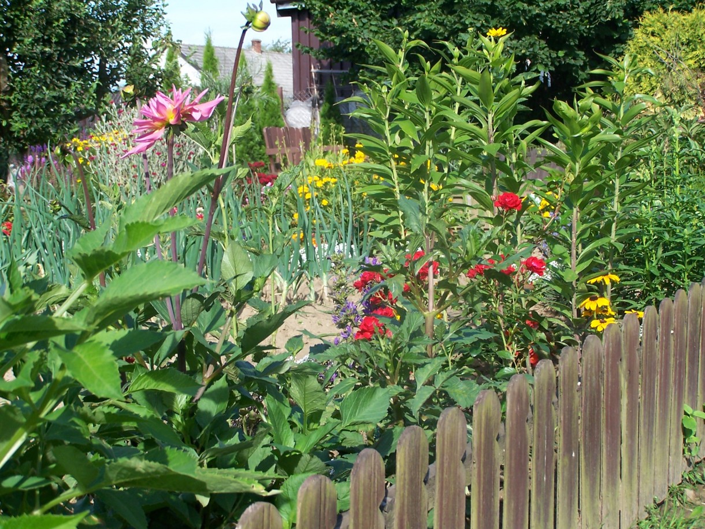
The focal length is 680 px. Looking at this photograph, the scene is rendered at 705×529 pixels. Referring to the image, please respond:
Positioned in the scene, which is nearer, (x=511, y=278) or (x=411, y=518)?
(x=411, y=518)

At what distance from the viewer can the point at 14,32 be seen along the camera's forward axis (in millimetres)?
9992

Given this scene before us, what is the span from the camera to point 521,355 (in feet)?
9.07

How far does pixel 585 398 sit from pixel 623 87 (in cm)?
170

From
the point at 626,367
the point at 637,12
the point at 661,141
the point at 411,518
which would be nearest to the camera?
the point at 411,518

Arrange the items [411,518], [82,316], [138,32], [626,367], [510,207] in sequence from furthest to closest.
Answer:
[138,32], [510,207], [626,367], [411,518], [82,316]

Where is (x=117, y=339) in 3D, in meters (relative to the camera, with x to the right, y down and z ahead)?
(-0.28, 0.09, 0.82)

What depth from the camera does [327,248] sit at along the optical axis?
418 centimetres

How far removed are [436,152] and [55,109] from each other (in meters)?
8.83

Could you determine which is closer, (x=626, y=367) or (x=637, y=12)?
(x=626, y=367)

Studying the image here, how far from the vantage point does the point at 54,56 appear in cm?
1038

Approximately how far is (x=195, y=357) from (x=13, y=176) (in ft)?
11.1

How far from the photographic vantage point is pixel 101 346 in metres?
0.67

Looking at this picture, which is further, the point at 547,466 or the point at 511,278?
the point at 511,278

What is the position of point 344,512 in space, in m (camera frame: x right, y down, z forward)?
(-0.01, 0.42, 1.17)

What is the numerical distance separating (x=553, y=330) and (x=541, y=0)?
495 inches

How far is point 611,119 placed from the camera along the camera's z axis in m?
3.33

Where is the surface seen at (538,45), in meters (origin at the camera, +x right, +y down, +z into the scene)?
(3.84, -4.50, 14.11)

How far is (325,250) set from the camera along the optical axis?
13.8 ft

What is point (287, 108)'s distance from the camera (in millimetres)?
22000

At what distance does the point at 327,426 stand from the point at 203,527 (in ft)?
0.94

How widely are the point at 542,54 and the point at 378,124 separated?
12.0m

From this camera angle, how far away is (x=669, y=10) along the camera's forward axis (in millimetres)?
9531
